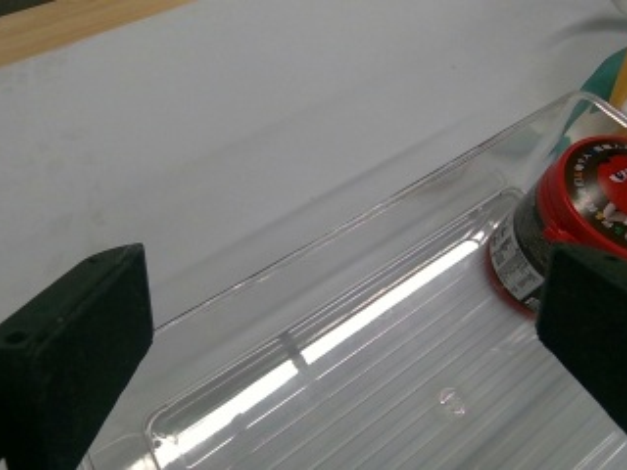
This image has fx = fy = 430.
Query: Tell which is farther away: the spot at pixel <104, 267> or the spot at pixel <363, 353>.
Options: the spot at pixel <363, 353> | the spot at pixel <104, 267>
Result: the spot at pixel <363, 353>
Query: In this picture, how far from the camera is the spot at pixel <132, 169>?
Options: 20.3 in | 10.4 in
Result: 10.4 in
Query: Who's closer to the camera, the spot at pixel <451, 214> or the spot at pixel <388, 392>?
Options: the spot at pixel <388, 392> | the spot at pixel <451, 214>
Result: the spot at pixel <388, 392>
Query: Looking at this photo, what's the depth of the spot at pixel <122, 114>?
Options: 37.9 in | 6.1 in | 11.2 in | 20.7 in
Result: 11.2 in
Query: In the actual world, the spot at pixel <104, 267> is how far from the spot at pixel <363, 353>?
Options: 6.2 in | 3.6 in
Result: 6.2 in
Query: How far does the spot at pixel <620, 234> lie from the point of view of this shot?
Options: 6.5 in | 9.4 in
Result: 6.5 in
